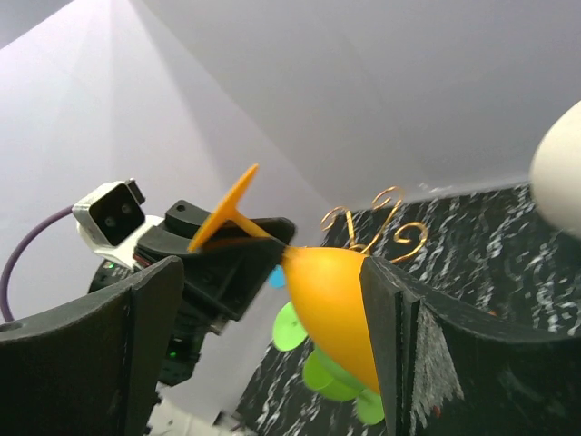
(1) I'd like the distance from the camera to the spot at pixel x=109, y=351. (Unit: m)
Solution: 0.083 metres
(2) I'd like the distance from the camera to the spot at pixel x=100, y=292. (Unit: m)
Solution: 0.098 metres
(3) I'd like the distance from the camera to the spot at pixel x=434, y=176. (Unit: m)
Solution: 0.955 metres
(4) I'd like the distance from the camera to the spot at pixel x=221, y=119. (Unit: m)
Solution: 1.048 metres
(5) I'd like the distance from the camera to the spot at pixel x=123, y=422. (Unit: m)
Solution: 0.091 metres
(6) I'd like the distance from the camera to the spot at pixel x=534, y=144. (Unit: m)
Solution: 0.757 metres
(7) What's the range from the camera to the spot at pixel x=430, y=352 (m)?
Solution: 0.081 metres
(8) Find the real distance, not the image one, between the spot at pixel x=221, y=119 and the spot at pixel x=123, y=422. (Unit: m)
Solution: 1.032 metres
